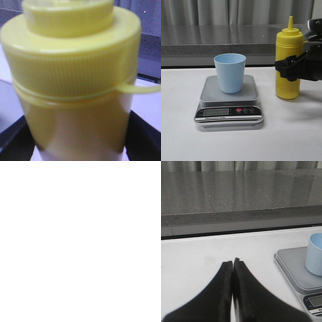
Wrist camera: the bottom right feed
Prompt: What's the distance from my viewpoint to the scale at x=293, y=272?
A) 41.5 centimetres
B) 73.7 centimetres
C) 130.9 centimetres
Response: A) 41.5 centimetres

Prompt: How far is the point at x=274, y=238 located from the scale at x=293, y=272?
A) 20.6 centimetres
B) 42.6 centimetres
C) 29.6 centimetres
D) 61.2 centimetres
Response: A) 20.6 centimetres

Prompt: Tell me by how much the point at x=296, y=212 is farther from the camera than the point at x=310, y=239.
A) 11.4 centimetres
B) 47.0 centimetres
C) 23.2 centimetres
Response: C) 23.2 centimetres

